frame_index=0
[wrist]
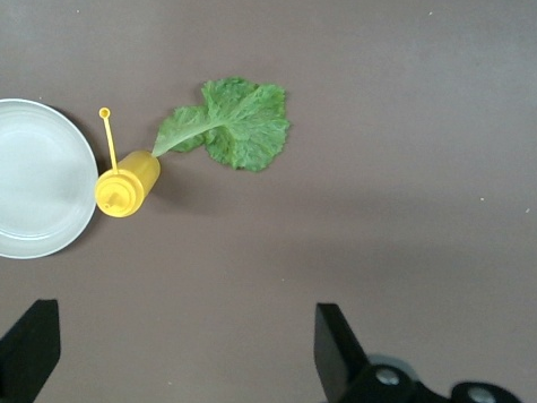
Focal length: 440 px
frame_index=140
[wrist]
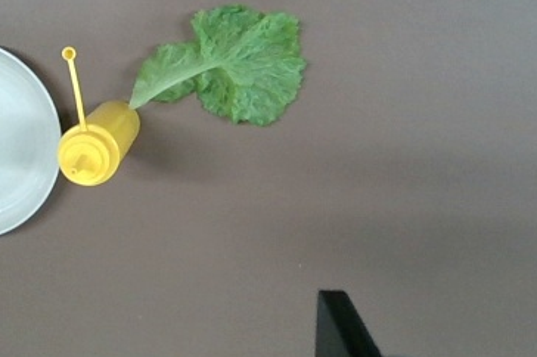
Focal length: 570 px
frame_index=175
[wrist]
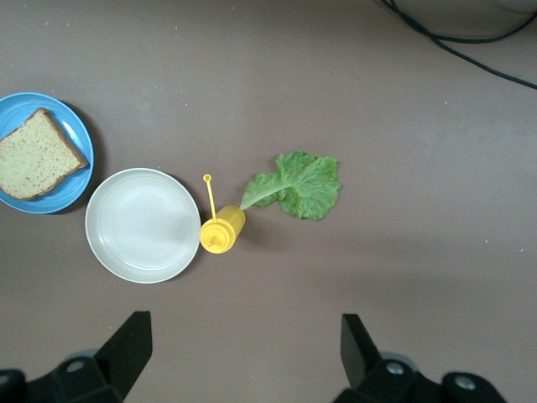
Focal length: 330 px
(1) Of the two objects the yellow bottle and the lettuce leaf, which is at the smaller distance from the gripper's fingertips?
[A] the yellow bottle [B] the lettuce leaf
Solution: [A] the yellow bottle
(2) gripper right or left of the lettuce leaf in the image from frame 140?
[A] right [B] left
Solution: [B] left
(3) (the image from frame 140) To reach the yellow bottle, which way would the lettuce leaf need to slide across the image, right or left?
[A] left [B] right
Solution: [A] left
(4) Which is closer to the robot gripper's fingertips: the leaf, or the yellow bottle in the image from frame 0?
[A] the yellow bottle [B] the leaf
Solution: [A] the yellow bottle
